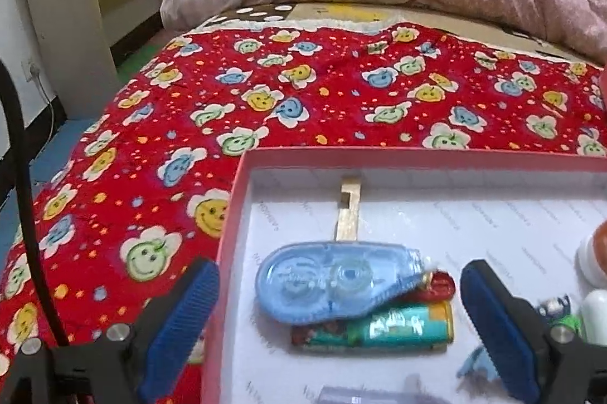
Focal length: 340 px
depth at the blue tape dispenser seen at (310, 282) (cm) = 14.9
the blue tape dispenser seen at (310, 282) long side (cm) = 8.0
